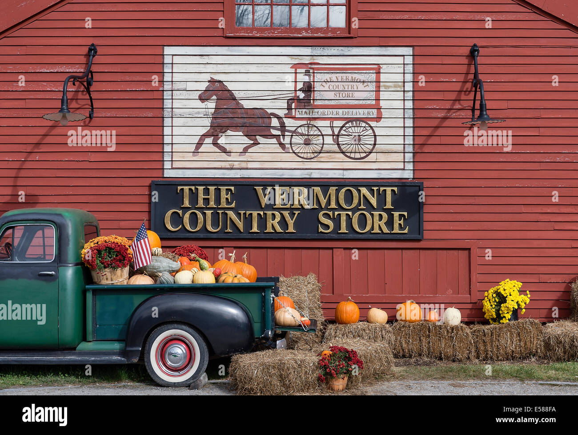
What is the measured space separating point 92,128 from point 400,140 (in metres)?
5.22

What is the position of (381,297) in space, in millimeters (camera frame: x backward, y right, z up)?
(-8828, 1528, -1325)

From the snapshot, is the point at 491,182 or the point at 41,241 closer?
the point at 41,241

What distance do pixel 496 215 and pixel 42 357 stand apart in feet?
23.4

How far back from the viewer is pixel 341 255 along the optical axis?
352 inches

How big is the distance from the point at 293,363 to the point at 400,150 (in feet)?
14.4

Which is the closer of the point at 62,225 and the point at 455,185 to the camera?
the point at 62,225

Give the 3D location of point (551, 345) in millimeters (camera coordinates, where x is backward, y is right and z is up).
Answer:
(-8023, 3945, -1927)

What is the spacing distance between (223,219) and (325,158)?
2.01m

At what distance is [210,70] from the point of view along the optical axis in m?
9.07

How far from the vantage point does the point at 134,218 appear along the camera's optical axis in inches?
354

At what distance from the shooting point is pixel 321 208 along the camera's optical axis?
8961mm

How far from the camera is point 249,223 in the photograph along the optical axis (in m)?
8.95

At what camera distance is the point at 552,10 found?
8906mm

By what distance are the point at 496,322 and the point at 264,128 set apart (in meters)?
4.93

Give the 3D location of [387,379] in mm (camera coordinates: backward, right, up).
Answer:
(-7145, 1320, -2163)

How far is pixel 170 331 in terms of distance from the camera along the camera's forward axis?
6441mm

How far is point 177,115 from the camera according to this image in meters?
9.05

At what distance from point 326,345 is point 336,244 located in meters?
1.95

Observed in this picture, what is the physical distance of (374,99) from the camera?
9.03 metres
